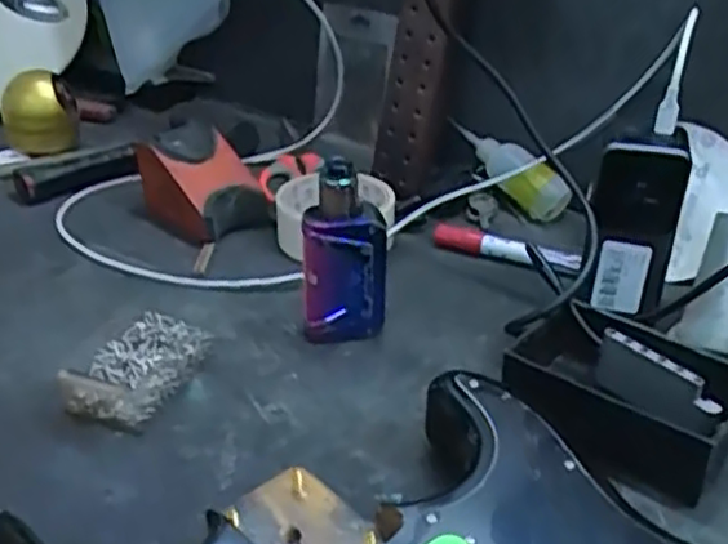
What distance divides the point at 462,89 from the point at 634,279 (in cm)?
25.8

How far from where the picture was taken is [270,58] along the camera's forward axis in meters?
0.957

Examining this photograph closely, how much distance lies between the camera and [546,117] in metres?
0.699

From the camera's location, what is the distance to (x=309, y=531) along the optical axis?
390 mm

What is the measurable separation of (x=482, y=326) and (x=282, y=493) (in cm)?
22.4

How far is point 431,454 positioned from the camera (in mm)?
473

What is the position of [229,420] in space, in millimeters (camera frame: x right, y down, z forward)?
(-78, 86, 493)

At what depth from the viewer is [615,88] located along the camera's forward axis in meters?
0.668

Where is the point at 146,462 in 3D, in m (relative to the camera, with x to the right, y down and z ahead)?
(-0.119, 0.104, 0.468)

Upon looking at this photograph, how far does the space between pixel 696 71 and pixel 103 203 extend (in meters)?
0.499

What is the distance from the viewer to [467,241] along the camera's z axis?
675mm

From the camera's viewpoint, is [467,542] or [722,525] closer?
[467,542]

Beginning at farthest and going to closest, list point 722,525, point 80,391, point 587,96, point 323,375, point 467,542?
point 587,96
point 323,375
point 80,391
point 722,525
point 467,542

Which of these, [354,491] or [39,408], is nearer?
[354,491]

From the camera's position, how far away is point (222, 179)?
717 millimetres

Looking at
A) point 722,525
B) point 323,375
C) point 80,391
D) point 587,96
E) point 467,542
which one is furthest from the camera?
point 587,96

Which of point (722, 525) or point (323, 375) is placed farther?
point (323, 375)

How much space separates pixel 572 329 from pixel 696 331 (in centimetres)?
7.4

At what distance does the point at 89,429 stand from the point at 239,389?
0.289 feet

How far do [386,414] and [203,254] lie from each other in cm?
23.7

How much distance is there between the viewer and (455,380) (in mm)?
457

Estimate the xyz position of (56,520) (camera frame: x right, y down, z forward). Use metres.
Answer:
(-0.155, 0.125, 0.430)

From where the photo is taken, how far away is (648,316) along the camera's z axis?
556 millimetres
